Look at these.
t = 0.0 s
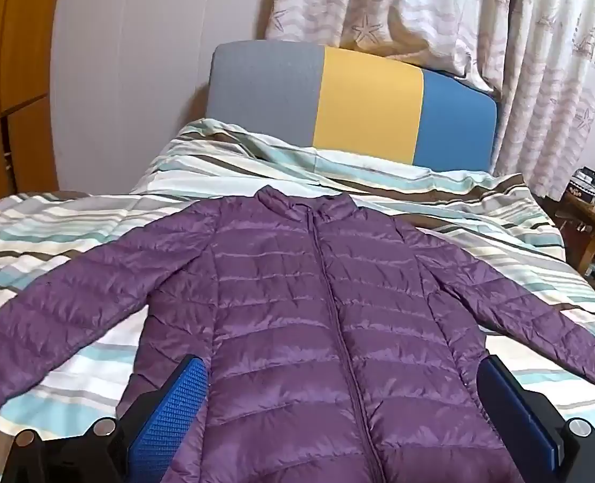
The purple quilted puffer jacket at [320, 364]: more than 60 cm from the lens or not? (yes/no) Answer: No.
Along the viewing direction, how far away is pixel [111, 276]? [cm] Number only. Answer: 37.7
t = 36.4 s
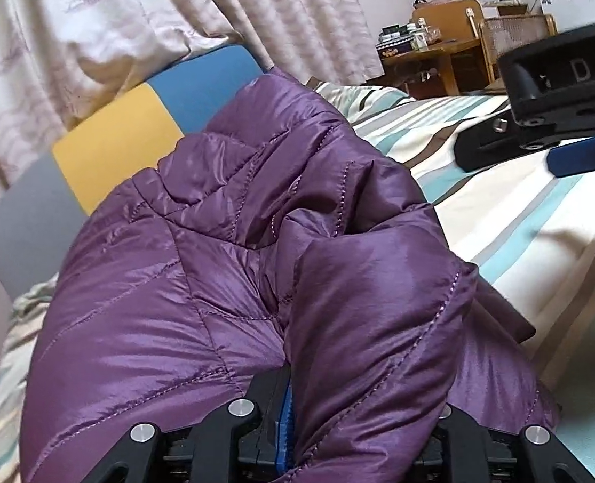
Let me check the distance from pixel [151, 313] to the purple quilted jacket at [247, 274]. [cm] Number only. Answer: 5.2
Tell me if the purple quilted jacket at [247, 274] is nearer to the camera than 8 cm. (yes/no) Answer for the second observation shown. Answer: No.
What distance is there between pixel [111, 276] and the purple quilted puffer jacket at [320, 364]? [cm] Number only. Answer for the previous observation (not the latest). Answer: 28.5
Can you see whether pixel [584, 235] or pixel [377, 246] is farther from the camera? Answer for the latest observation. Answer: pixel [584, 235]
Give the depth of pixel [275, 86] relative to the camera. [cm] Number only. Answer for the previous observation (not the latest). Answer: 102.5
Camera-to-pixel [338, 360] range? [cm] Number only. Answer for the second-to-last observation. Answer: 32.4
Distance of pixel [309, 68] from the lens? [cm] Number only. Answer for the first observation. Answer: 101.7
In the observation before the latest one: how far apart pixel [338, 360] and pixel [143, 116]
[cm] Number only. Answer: 143.3
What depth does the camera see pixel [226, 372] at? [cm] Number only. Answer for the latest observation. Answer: 12.2
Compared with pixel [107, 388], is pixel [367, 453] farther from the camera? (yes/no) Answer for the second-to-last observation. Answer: No.
